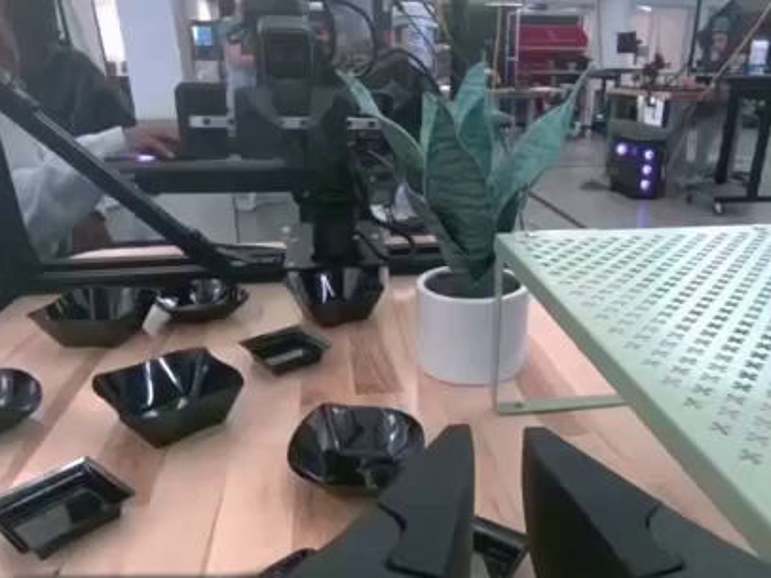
To reach the small square black plate at pixel 52,510, the hand has to go left.
In the gripper's frame, the small square black plate at pixel 52,510 sits relative to its pointing line, up or down, at one hundred fifty-five millimetres down.
Along the tool axis, the small square black plate at pixel 52,510 sits beyond the tool tip by two hundred two millimetres.
